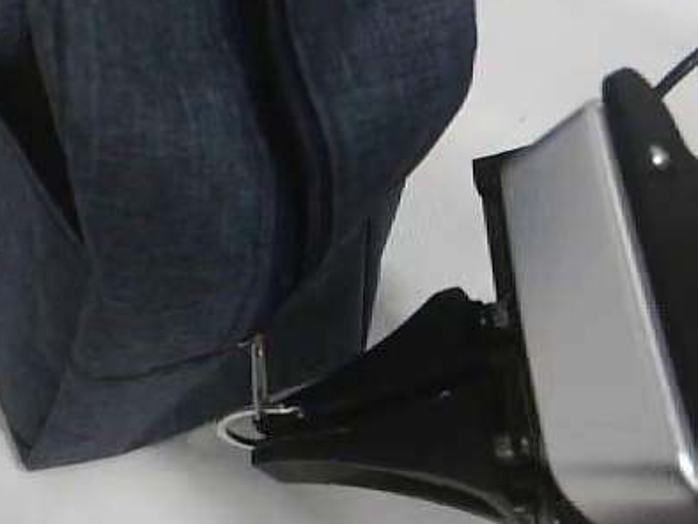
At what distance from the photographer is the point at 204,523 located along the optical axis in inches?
12.19

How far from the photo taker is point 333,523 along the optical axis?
12.51 inches

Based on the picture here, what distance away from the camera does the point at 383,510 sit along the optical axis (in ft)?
1.057

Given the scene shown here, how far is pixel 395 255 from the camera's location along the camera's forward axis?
36.2 centimetres

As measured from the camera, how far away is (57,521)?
0.987 ft

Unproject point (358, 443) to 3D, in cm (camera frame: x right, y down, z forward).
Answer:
(0.2, 4.2, 21.0)

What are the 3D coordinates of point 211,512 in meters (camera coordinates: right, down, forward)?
(-0.048, 0.086, 0.311)

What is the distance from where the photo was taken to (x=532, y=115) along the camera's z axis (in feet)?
1.330

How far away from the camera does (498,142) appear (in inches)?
15.59

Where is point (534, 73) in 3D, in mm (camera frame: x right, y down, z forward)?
(89, -91, 417)

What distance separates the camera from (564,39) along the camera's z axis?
0.429m

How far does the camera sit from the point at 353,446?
0.211m
